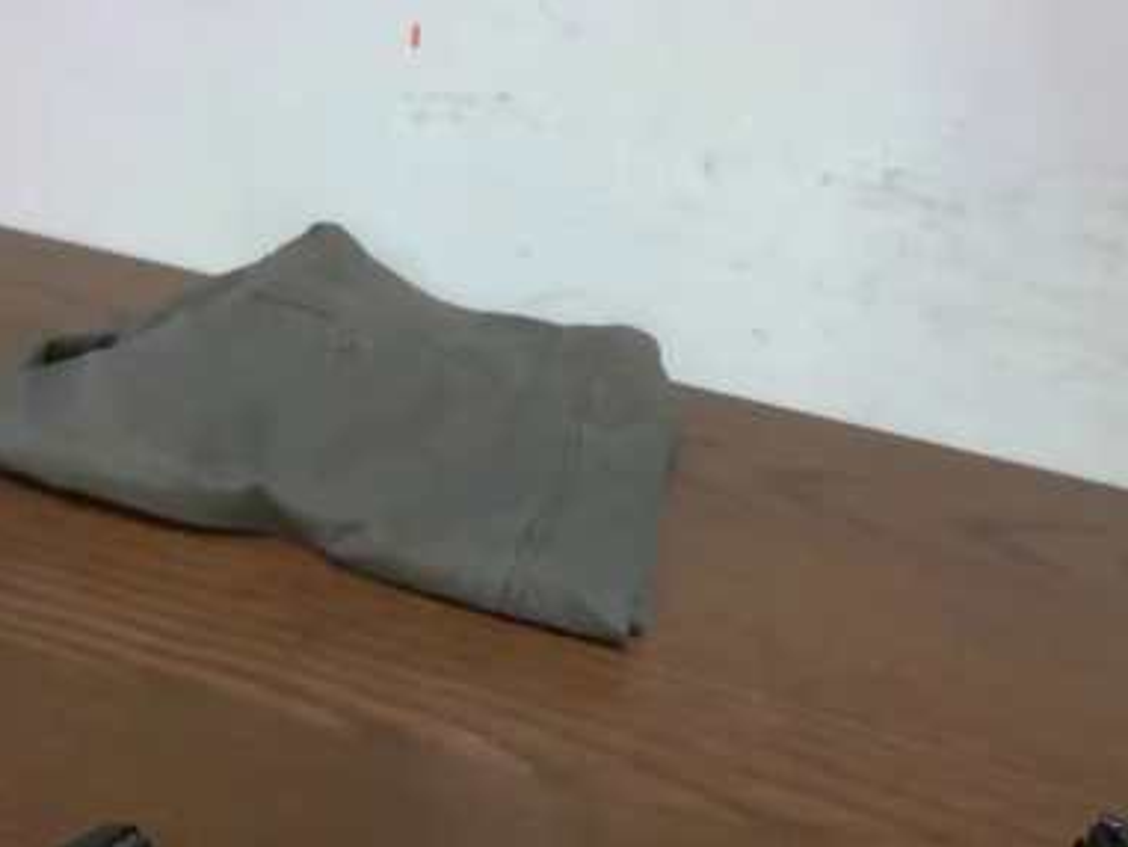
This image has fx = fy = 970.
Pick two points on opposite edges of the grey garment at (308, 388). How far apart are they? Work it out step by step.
Real span: about 27.2 cm
Edge pixels: (107, 331), (665, 490)
Span in pixels = sqrt((665 - 107)^2 + (490 - 331)^2) = 580 px
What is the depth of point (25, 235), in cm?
60.1
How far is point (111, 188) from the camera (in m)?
0.575
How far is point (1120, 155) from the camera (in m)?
0.502
